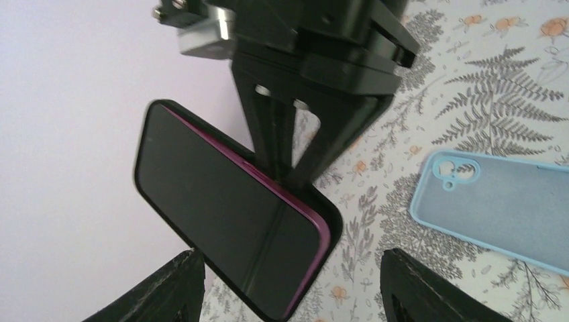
Q1. Which side of centre, right or left, is the only one the part of the patterned table cover seen at [480, 102] is absent from?
A1. left

Q2. If a hook dragged the phone case seen at [490, 199] horizontally until it lined up with the picture's centre, would it move right or left?
A2. left

Q3. In a horizontally flipped print of this photo, which half, right or left, should you tell a friend to check for the part of the patterned table cover seen at [480, 102]?
A3. left

Q4. Which side edge, left or right, would the phone case seen at [490, 199] leave the frame through if it took the longest horizontal path out?
A4. left

